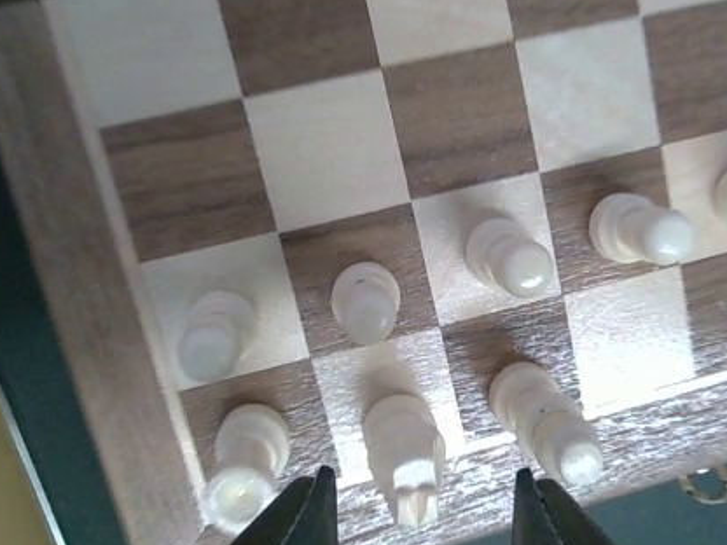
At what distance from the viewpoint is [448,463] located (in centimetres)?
16.5

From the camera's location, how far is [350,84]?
150 mm

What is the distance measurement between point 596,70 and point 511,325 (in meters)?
0.06

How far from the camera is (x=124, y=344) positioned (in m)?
0.15

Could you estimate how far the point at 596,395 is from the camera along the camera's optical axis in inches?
6.49

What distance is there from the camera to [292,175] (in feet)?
0.50

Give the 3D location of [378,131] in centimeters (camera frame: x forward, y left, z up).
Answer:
(15.2, -0.4, 3.1)

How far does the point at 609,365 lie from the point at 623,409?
0.01 m

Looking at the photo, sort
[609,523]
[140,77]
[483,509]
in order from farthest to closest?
[609,523]
[483,509]
[140,77]

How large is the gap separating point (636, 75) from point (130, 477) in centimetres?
14.8

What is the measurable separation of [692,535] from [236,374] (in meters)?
0.15

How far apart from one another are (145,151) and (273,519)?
97 millimetres

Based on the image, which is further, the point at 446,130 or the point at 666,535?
the point at 666,535

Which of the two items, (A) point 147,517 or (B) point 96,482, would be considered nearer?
(A) point 147,517

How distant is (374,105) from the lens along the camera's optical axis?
0.496ft

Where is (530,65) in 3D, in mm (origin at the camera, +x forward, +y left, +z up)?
(152, -38, 47)

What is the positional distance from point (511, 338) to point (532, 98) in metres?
0.06

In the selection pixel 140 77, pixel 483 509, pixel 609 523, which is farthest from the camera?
pixel 609 523

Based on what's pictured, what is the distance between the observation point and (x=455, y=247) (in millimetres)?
157

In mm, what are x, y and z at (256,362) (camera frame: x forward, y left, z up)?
(158, 24, -20)

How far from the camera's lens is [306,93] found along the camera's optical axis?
0.15 metres

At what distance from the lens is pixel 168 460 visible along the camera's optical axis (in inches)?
6.30

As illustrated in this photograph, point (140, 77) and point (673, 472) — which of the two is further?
point (673, 472)
